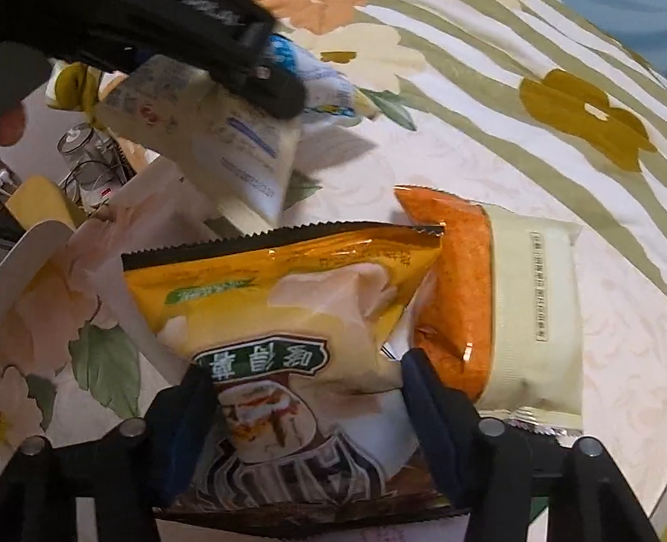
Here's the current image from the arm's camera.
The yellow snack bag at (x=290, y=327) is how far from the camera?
9.0 cm
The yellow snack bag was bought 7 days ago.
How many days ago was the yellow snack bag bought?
The yellow snack bag was bought 7 days ago.
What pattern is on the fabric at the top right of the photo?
It has green and white stripes with large flowers.
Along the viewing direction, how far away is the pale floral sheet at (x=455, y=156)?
21.6 cm
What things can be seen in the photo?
Several packets, floral fabric, black gripper parts and a can-like object.
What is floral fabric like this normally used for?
Covering a bed or other furniture.
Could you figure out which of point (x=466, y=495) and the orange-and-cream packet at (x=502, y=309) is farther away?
the orange-and-cream packet at (x=502, y=309)
